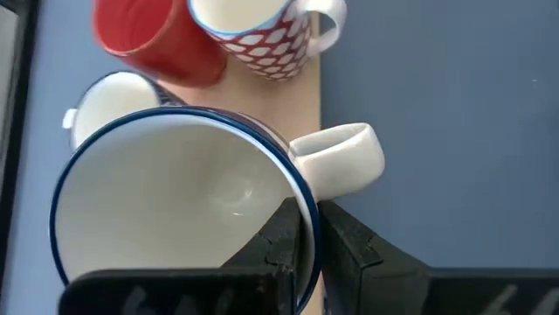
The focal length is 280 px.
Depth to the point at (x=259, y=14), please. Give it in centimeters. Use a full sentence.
Measured from the camera, the point at (x=259, y=14) is 21.0 cm away.
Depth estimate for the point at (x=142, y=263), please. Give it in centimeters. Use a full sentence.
In camera coordinates, the point at (x=142, y=263) has a depth of 12.6 cm.
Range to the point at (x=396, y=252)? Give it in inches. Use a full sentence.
The camera sees the point at (x=396, y=252) at a depth of 2.6 in.
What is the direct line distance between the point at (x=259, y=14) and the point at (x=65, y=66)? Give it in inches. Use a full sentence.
In the real scene, the point at (x=259, y=14) and the point at (x=65, y=66) are separated by 16.9 in, point to point.
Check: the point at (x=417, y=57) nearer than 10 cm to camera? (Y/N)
N
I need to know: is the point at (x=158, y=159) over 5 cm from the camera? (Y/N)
Y
